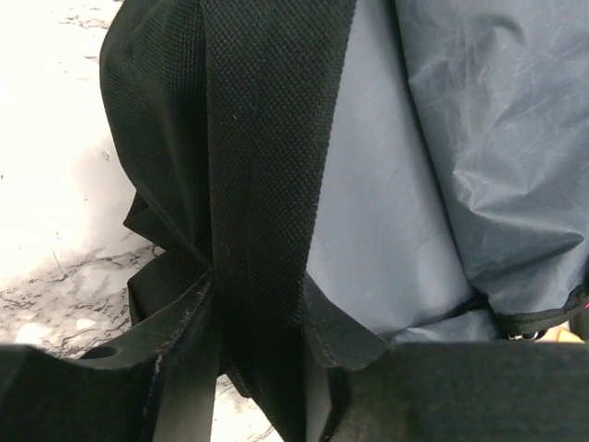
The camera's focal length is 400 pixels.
Is point [155, 285] further away from the camera than point [196, 375]?
Yes
How far does point [290, 28] lie from the point of view of this shot?
About 3.0 inches
Compute the depth of point [279, 360] in camera coordinates.
About 4.4 inches
Point [112, 319] and point [319, 360]: which of them is farther from the lens?
Point [112, 319]
What's the length of the vector from point [290, 28] to point [155, 285]?
About 5.0 inches
depth from camera for point [268, 370]
About 4.5 inches
